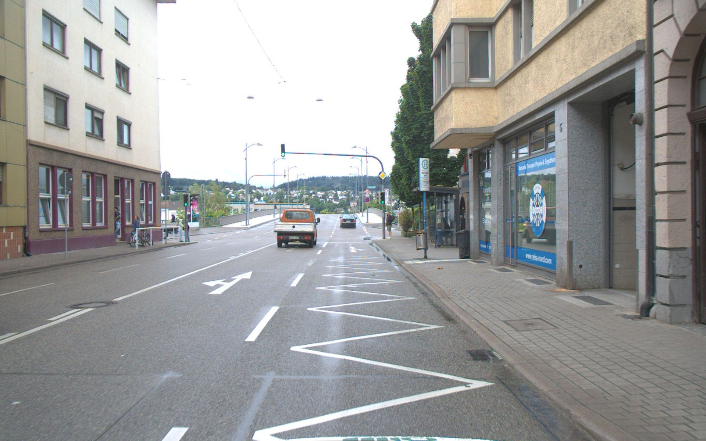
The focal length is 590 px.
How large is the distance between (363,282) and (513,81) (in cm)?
624

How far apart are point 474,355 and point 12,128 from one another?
71.7 ft

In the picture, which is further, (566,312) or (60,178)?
(60,178)

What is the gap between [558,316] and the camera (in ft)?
28.3

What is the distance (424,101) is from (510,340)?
86.1ft

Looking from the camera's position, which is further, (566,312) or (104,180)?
(104,180)

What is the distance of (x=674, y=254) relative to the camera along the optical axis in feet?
25.6

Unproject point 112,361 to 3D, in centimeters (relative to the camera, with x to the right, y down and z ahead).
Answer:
(-261, 146, 629)

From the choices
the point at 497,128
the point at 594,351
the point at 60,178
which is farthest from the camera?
the point at 60,178

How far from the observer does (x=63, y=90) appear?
26.6 meters

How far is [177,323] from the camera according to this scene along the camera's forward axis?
8.66 meters

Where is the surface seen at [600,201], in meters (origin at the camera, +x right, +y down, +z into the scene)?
(4.60, -0.28, 11.30)

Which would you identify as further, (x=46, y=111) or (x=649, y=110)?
(x=46, y=111)

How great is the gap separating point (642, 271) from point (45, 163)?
24044 mm

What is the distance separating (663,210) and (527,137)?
31.9ft

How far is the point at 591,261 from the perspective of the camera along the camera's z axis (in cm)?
1130

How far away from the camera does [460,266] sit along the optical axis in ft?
55.5

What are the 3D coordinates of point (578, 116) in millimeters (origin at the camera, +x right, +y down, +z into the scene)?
(4166, -1816, 11249)

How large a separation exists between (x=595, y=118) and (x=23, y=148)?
21.4 metres

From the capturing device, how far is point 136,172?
35.8 meters

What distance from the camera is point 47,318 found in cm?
885

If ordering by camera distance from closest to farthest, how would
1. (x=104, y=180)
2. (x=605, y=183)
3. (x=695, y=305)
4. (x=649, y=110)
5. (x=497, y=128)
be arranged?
(x=695, y=305)
(x=649, y=110)
(x=605, y=183)
(x=497, y=128)
(x=104, y=180)

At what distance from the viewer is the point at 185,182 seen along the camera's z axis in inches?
1614
